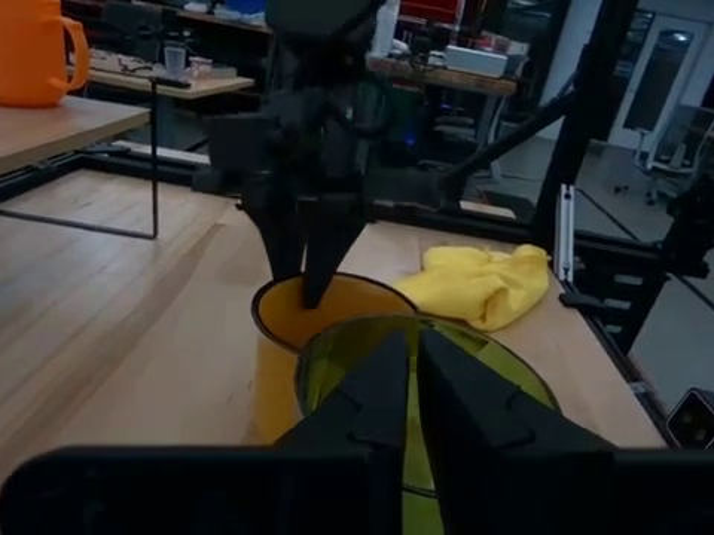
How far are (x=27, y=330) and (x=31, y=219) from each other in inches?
9.39

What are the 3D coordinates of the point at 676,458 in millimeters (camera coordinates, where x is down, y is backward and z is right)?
(14, -34, 23)

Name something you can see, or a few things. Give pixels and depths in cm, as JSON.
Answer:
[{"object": "orange cup", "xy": [11, 52], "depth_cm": 42.0}]

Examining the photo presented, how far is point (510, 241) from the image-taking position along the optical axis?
76.9cm

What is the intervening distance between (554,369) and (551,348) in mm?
38

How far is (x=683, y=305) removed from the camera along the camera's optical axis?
2.773m

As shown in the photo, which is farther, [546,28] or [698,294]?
[546,28]

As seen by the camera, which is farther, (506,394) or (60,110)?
(60,110)

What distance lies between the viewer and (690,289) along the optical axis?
291.3 centimetres

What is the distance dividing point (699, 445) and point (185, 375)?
1.324ft

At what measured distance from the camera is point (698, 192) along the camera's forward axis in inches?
27.88

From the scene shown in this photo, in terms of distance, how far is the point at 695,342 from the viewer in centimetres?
239.2

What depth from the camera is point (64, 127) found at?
413mm

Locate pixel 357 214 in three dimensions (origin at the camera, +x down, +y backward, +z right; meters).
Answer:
(-0.036, -0.327, 0.001)

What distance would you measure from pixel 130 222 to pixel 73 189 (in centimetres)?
13.8

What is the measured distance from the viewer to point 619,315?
2.559 feet

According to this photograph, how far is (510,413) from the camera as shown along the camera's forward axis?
0.065 meters

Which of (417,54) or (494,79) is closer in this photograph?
(494,79)
